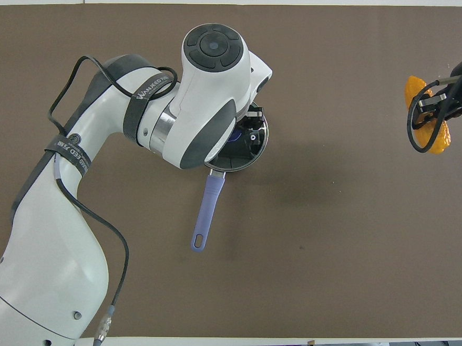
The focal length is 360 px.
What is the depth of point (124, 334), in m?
0.81
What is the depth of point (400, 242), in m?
0.84
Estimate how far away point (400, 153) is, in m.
0.85
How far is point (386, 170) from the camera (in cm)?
84.9
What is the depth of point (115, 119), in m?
0.45
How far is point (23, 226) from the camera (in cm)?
36.3
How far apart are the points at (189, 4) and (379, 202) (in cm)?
66.5
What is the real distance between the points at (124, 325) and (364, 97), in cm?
77.6
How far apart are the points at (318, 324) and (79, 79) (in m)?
0.81
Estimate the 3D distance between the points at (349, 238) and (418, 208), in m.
0.18
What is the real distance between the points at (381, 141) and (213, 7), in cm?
52.6
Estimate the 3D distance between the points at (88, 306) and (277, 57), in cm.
70.1
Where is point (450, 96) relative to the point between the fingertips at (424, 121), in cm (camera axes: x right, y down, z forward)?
-3.0, -2.0, -12.1
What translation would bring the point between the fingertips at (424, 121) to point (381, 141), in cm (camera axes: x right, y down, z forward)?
3.2, 2.3, 25.5
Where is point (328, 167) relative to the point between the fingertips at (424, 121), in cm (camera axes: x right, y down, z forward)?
-9.6, 8.4, 25.0
